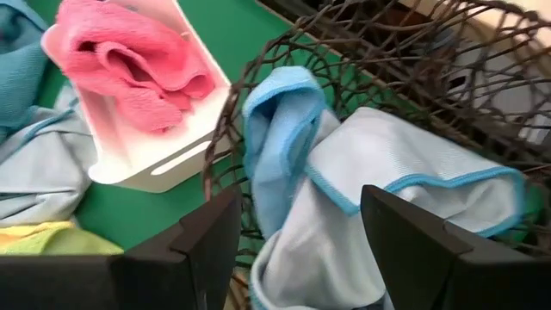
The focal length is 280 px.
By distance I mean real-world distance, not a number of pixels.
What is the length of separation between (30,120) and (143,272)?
0.385 meters

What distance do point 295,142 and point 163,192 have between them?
6.86 inches

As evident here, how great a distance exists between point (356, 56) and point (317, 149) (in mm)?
127

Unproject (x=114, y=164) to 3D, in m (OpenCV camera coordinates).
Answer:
(-0.150, 0.011, 0.260)

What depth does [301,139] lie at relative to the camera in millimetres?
212

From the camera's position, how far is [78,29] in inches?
9.58

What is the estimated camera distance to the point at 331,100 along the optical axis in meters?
0.313

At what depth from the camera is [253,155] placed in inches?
8.47

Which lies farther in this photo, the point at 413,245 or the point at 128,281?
the point at 413,245

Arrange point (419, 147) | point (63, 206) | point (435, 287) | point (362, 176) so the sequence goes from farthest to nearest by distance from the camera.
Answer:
point (63, 206)
point (419, 147)
point (362, 176)
point (435, 287)

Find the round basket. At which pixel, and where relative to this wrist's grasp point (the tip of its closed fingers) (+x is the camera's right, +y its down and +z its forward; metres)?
[362, 52], offset (0.075, -0.118, 0.163)

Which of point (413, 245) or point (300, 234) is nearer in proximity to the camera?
point (413, 245)

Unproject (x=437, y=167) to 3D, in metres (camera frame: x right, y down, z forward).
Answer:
(0.113, 0.010, 0.192)

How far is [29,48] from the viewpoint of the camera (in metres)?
0.339

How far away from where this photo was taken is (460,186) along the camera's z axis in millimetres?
180

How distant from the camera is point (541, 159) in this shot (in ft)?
0.852

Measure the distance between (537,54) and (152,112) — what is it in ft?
1.158

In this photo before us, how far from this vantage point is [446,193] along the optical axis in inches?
7.08
